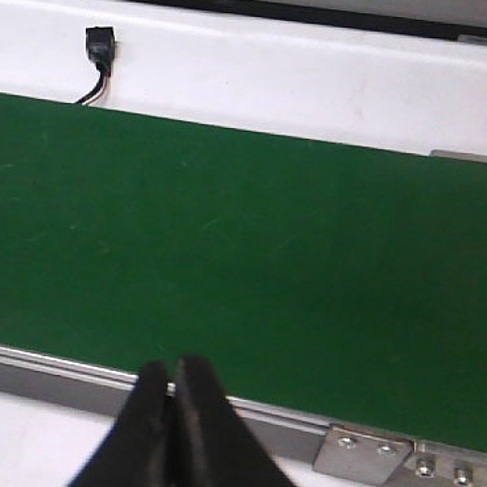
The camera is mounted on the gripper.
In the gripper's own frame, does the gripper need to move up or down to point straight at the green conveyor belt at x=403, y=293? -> Down
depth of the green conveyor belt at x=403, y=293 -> Approximately 29.6cm
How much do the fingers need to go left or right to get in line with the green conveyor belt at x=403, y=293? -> 10.1cm right
